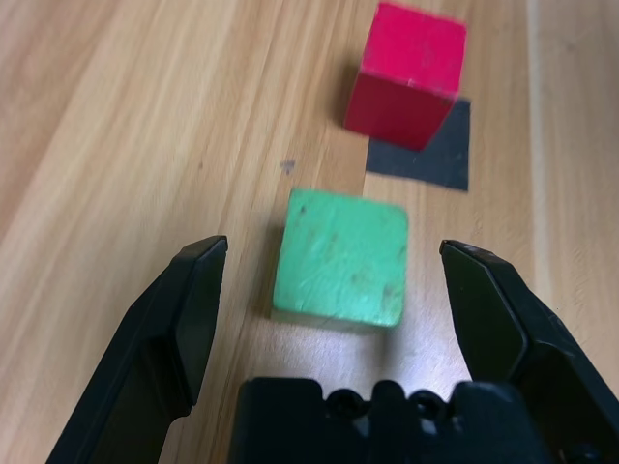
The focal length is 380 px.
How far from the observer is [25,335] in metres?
0.146

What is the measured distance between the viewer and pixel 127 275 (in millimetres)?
155

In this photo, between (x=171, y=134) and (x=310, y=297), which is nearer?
(x=310, y=297)

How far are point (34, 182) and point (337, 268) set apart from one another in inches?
5.41

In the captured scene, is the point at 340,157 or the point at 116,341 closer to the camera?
the point at 116,341

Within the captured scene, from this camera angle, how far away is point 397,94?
0.158m

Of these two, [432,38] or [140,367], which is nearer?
[140,367]

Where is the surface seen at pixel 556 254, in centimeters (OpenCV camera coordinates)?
(10.9, 0.9, 16.8)

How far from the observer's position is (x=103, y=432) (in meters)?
0.062

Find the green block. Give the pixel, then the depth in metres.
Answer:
[340,255], 0.127 metres

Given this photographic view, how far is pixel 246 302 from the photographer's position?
0.519 feet

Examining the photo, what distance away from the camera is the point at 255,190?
0.170 meters

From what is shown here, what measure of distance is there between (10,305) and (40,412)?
1.70 inches

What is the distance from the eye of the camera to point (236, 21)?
0.660ft

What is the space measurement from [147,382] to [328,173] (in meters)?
0.122

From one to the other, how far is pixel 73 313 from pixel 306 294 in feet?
0.316

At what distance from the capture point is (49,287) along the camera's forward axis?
0.497ft

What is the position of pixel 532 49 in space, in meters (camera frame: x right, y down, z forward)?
(0.124, -0.103, 0.211)
